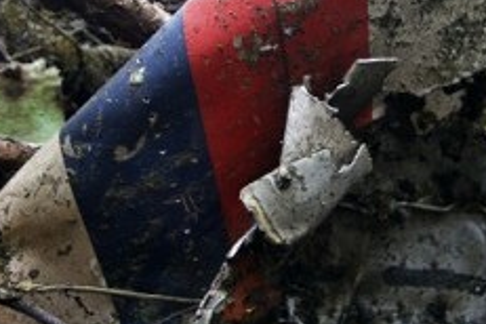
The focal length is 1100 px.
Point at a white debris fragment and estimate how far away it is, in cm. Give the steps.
Location: (306, 171)
Edges: (272, 240), (333, 110)
Apparent span = √((333 − 272)² + (240 − 110)²) = 144 px
Actual span ≈ 18.0 cm
Depth = focal length × actual span / apparent span = 1100 × 18.0 / 144 = 137.5 cm
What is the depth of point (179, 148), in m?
1.510
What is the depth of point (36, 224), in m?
1.546
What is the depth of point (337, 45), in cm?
148.2
